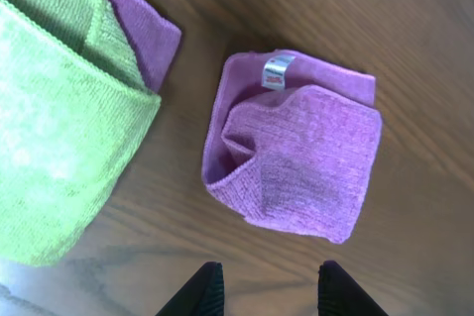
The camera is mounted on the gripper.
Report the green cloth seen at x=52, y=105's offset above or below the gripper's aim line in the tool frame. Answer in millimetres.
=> Up by 26 millimeters
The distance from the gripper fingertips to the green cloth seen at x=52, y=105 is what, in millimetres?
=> 144 millimeters
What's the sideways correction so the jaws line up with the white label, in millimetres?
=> Right by 10 millimeters
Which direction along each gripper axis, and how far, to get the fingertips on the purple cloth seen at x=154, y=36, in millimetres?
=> Left by 73 millimeters, then up by 54 millimeters, then forward by 156 millimeters
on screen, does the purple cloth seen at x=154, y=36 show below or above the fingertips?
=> Above
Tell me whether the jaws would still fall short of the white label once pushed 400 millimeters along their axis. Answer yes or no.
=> No
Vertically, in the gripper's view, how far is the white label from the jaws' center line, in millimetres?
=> Up by 25 millimeters
